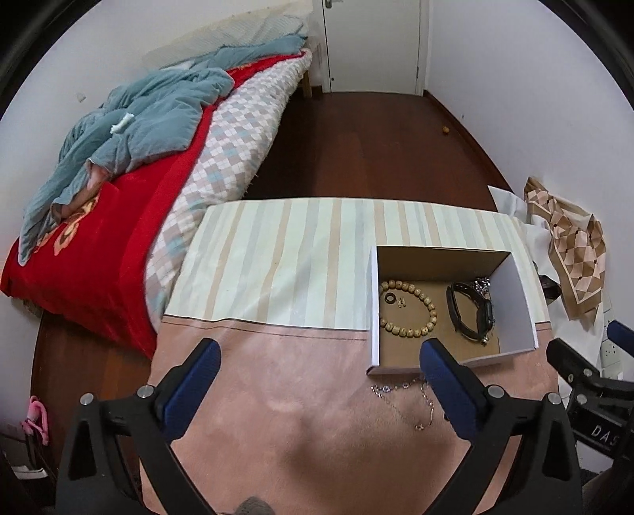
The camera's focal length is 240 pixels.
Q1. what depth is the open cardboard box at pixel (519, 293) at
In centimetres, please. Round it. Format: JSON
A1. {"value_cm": 20}

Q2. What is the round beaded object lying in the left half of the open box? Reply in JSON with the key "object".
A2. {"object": "bead bracelet"}

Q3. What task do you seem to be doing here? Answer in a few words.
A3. Putting jewelry in a box

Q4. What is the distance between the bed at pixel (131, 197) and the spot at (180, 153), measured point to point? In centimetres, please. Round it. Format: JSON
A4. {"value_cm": 16}

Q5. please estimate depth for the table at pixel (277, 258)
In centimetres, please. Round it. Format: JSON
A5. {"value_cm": 33}

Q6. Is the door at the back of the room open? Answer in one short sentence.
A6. No, the door is closed.

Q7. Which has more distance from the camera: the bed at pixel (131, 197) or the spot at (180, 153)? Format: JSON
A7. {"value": "spot at (180, 153)"}

